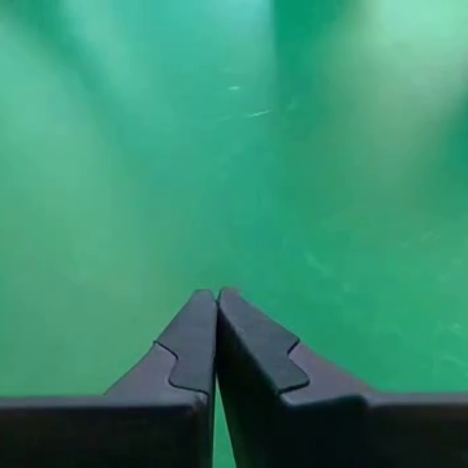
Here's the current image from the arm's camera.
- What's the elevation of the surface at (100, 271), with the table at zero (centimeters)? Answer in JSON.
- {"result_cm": 0.0}
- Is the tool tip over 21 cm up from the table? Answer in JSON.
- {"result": false}
